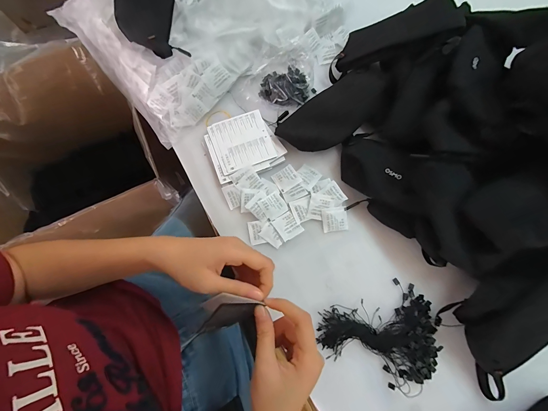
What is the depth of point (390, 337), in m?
0.39
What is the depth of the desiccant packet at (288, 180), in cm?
46.4
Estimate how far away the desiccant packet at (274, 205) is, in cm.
44.8
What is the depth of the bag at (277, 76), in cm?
49.4
